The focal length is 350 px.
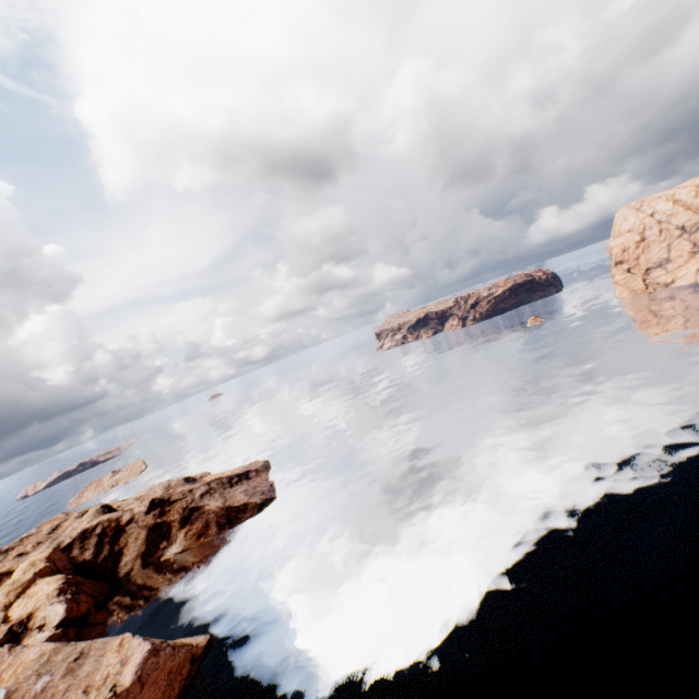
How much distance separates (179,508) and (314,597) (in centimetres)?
3666

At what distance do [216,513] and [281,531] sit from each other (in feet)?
50.1

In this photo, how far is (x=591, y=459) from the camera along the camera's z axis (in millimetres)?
44531

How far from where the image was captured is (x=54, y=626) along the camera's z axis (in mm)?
45750

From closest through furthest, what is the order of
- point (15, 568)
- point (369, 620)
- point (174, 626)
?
point (369, 620) → point (174, 626) → point (15, 568)

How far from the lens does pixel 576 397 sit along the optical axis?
6178 cm

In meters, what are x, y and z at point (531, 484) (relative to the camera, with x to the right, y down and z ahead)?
(23.02, 17.08, 44.25)

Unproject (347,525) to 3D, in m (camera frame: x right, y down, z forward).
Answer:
(-0.24, 25.42, 50.38)

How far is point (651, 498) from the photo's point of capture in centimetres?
3544

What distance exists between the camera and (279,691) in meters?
30.7

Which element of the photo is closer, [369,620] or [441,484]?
[369,620]

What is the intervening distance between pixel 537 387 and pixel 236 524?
64.4 m

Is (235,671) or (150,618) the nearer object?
(235,671)

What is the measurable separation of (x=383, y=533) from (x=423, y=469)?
14.8 m

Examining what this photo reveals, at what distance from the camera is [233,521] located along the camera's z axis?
63.2 meters

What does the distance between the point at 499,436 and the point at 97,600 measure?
67.9 meters

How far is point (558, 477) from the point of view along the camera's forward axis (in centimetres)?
4347

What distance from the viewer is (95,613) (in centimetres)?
4997

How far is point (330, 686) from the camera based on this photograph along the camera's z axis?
1159 inches

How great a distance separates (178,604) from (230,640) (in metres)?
14.3

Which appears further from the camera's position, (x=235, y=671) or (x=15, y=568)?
(x=15, y=568)

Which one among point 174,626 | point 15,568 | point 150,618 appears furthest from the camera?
point 15,568

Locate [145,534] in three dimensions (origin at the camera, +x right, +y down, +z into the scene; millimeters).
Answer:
(-36116, 32824, 61969)
